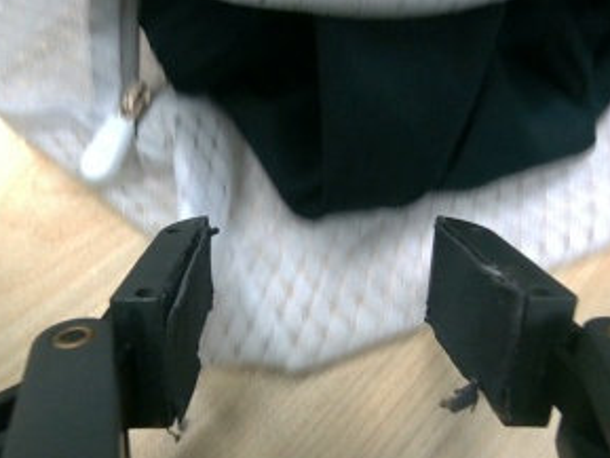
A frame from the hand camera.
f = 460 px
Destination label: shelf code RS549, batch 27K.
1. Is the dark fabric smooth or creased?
The dark fabric is creased and folded.
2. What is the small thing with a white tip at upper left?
It looks like a zipper pull.
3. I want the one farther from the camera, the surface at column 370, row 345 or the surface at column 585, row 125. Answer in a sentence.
The more distant is the surface at column 585, row 125.
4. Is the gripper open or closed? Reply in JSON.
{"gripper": "open"}
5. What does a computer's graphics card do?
It processes and renders images for the display.
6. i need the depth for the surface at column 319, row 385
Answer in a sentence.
That's 110 millimetres.
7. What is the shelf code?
RS549
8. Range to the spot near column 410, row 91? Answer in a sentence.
The spot near column 410, row 91 sits about 103 millimetres away.
